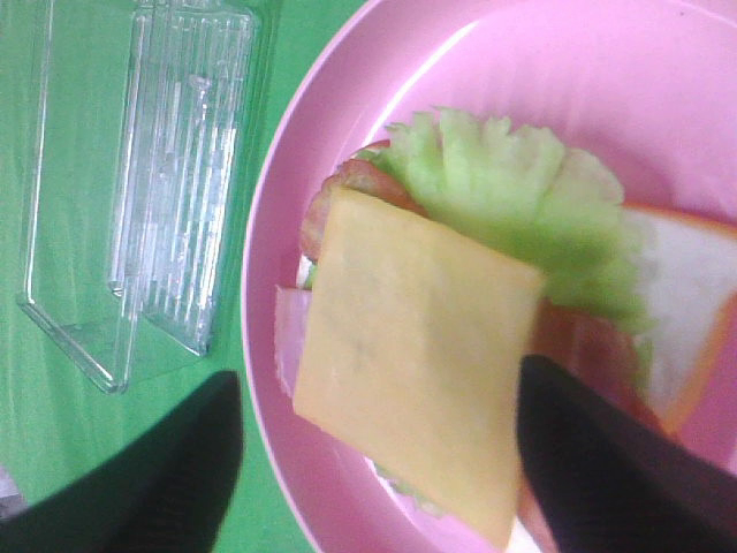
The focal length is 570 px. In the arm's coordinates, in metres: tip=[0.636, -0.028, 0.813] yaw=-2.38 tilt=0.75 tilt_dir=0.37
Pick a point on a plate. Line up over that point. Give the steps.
Plate: pixel (630, 80)
Going straight down, the gripper lands at: (476, 360)
Gap right in the picture ≈ 0.028 m
Gap up in the picture ≈ 0.074 m
Picture right, in the arm's axes = (cos(yaw), sin(yaw)) = (cos(-2.38), sin(-2.38)) = (-0.724, -0.690)
Picture up, in the arm's axes = (-sin(yaw), cos(yaw)) = (0.690, -0.724)
Move = gap right · picture right + gap up · picture up = 0.028 · (-0.724, -0.690) + 0.074 · (0.690, -0.724) = (0.031, -0.073) m
Goal = tip + move = (0.636, -0.028) + (0.031, -0.073) = (0.667, -0.101) m
Length of the move = √(0.031² + (-0.073)²) = 0.079 m
Lined up before the move (within 0.02 m)? 0.079 ≥ 0.02, so no
